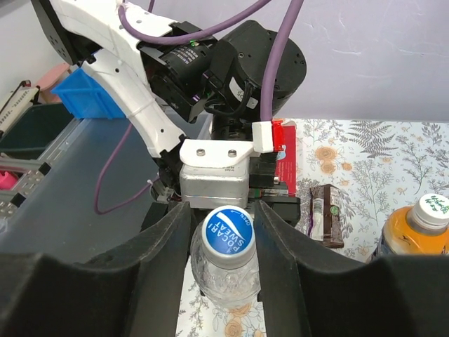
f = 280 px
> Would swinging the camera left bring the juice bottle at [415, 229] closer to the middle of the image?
no
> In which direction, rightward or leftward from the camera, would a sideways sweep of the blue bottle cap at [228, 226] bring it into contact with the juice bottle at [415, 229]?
rightward
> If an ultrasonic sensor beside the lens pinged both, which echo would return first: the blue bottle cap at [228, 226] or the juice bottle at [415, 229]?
the blue bottle cap
